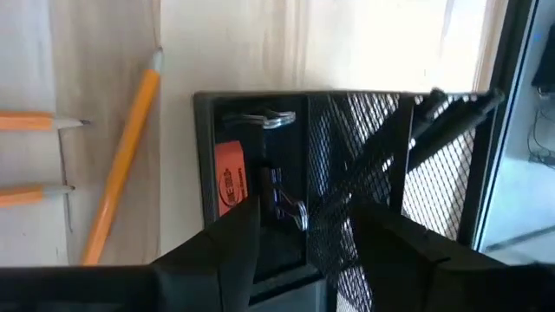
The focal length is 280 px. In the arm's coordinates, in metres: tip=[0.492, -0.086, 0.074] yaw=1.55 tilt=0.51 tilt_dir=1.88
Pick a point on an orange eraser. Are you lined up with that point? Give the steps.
Orange eraser: pixel (227, 177)
Spot straight below the gripper: (246, 167)
Error right in the image ≈ -0.012 m
Error up in the image ≈ -0.005 m
Image right, in the arm's axes = (cos(yaw), sin(yaw)) = (cos(1.55), sin(1.55)) = (0.021, 1.000)
Image up, in the arm's axes = (-sin(yaw), cos(yaw)) = (-1.000, 0.021)
Move = error right × image right + error up × image up = -0.012 × (0.021, 1.000) + (-0.005) × (-1.000, 0.021) = (0.005, -0.012) m
Goal = tip + move = (0.492, -0.086) + (0.005, -0.012) = (0.497, -0.098) m
Length of the move = √(0.005² + (-0.012)²) = 0.013 m
Lined up (within 0.02 m)? 0.013 < 0.02, so yes
